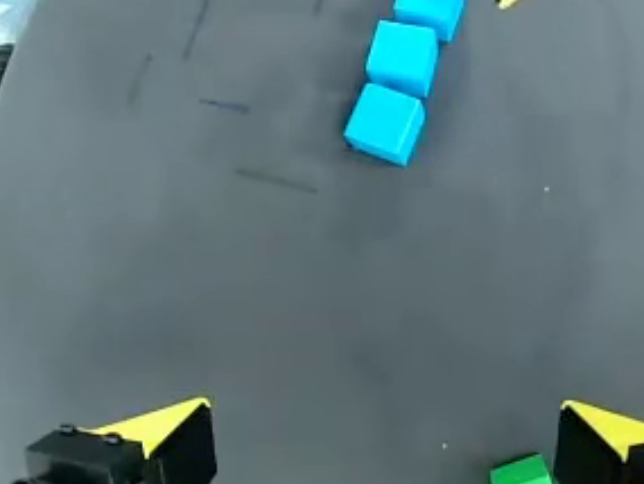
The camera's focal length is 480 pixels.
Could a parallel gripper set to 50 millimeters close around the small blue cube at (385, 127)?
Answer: Yes
